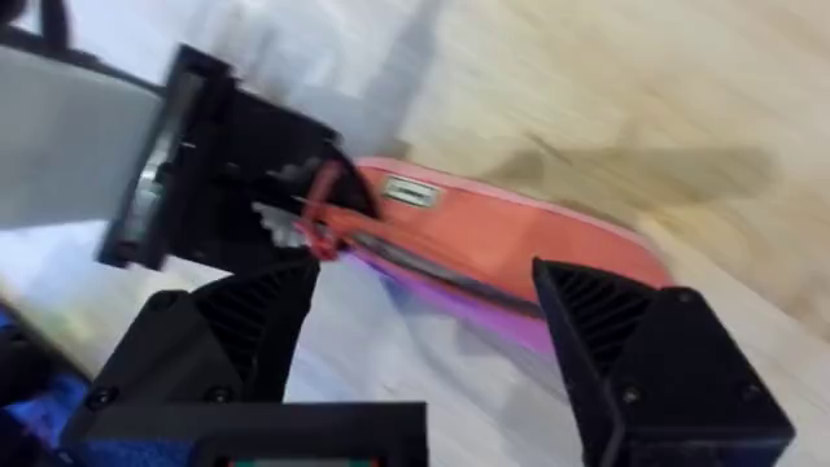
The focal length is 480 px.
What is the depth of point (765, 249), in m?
0.299
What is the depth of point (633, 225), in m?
0.313
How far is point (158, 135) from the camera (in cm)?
18.8
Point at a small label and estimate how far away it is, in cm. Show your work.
Pixel: (405, 190)
Opposite edges: (385, 184), (436, 199)
Size in pixels = √((436 - 385)² + (199 - 184)²) = 53 px
Physical size ≈ 3.3 cm
Distance = focal length × physical size / size in pixels = 480 × 3.3 / 53 = 29.9 cm
